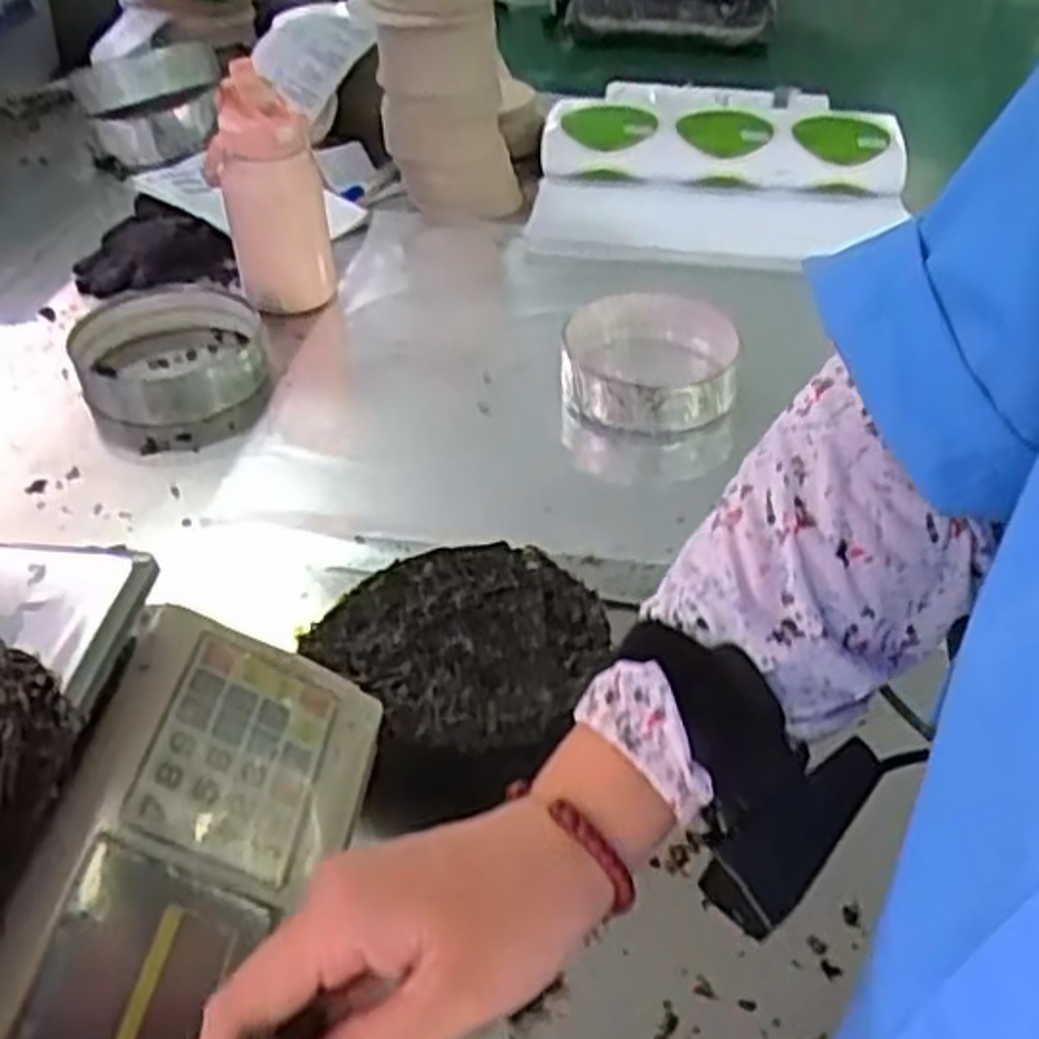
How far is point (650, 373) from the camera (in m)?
1.10
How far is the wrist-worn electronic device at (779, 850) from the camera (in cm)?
37.1
